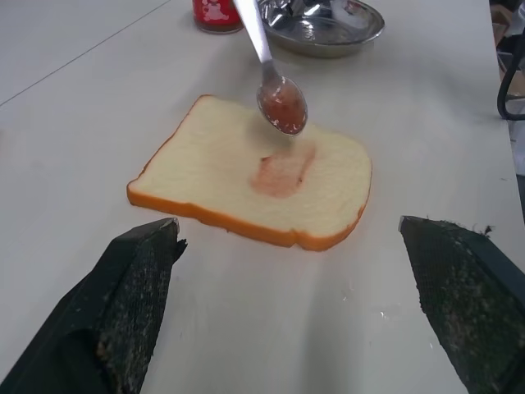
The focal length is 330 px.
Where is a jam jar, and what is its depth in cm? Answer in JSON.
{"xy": [217, 12], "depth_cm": 33.7}
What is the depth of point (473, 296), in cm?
6.8
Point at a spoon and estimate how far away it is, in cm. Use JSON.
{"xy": [279, 98], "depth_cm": 20.5}
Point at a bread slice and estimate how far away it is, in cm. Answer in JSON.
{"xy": [245, 184], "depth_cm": 20.3}
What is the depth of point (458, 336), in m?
0.073
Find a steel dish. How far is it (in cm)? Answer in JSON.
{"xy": [323, 25], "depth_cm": 37.6}
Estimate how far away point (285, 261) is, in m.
0.183
